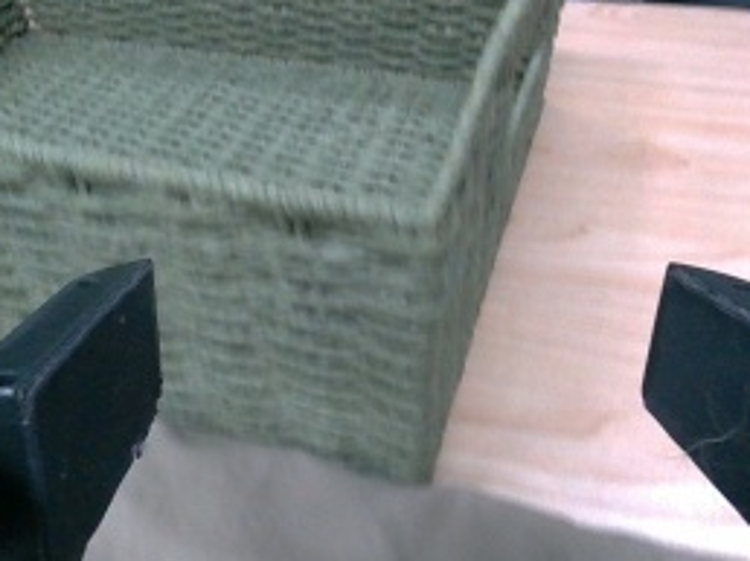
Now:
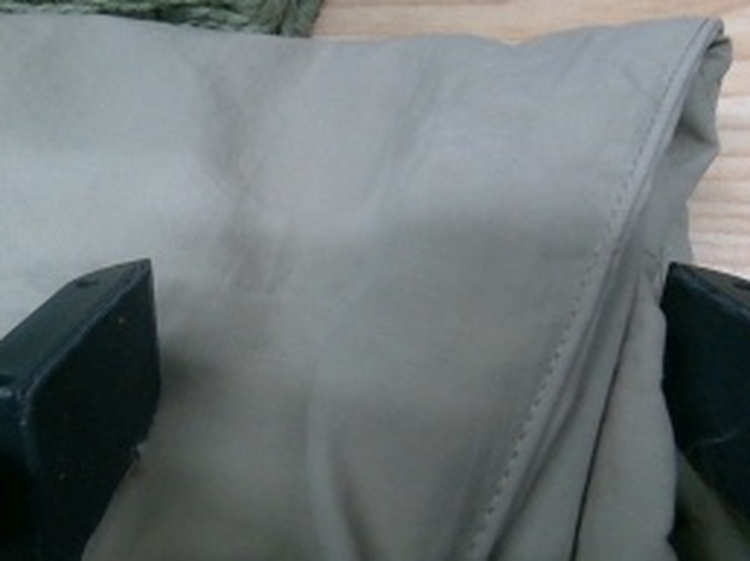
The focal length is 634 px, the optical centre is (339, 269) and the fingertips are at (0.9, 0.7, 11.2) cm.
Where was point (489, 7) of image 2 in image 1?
[577, 439]
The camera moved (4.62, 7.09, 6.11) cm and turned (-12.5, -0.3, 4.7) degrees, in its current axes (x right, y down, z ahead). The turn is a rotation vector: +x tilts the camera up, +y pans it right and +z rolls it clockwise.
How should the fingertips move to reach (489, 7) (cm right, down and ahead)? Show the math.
Same point in image 1: (577, 439)
Lens distortion: small
Without the rotation = (577, 439) rotated by (12.5, 0.3, -4.7) degrees = (581, 278)
Parallax in y = 278 - 7 = 271 px
Pixels from centre = 278 - 269 = 9 px
Depth = (focal length × move down - pixels from centre × move ahead) / parallax = (634 × 7.09 - 9 × 6.11) / 271 = (4495.06 - 54.99) / 271 = 4440.07 / 271 = 16.4 cm
Right of the camera = (x - centre x) × depth / focal length = (489 - 339) × 16.4 / 634 = 3.9 cm
Down from the camera = (y - centre y) × depth / focal length = (7 - 269) × 16.4 / 634 = -6.8 cm
Offset = (right, down, depth) - fingertips = (3.9, -6.8, 16.4) - (0.9, 0.7, 11.2) = (3.0, -7.5, 5.2) cm
Between the fingers? no
